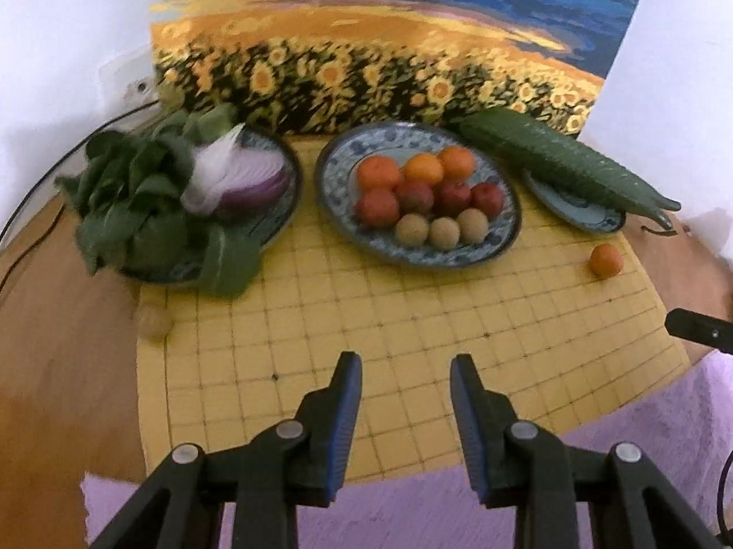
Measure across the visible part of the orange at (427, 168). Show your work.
Real size: about 3.2 cm
Opposite edges: (406, 163), (444, 173)
Size in the image = sqrt((444 - 406)^2 + (173 - 163)^2) = 39 px
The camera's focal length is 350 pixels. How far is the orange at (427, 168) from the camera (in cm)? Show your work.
Distance = focal length * real size / size in the image = 350 * 3.2 / 39 = 28.7 cm
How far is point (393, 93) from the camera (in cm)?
30.8
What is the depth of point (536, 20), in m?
0.265
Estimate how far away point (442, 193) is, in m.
0.259
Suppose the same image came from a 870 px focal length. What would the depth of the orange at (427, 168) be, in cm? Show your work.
Distance = focal length * real size / size in the image = 870 * 3.2 / 39 = 71.4 cm
